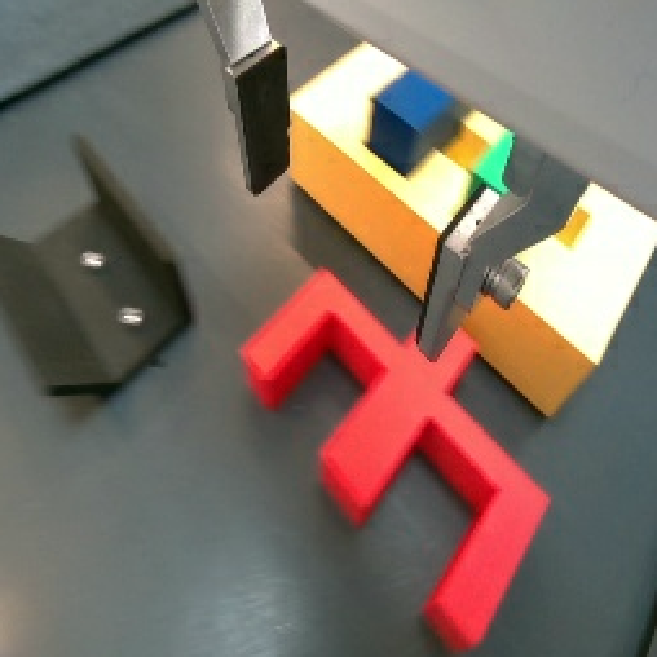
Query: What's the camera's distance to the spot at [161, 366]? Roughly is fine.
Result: 0.25m
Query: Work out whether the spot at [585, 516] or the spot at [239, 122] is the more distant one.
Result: the spot at [585, 516]
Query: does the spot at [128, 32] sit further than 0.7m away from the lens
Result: no
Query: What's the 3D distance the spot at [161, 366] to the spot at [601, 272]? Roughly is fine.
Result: 0.27m
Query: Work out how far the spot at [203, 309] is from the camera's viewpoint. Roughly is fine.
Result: 0.27m
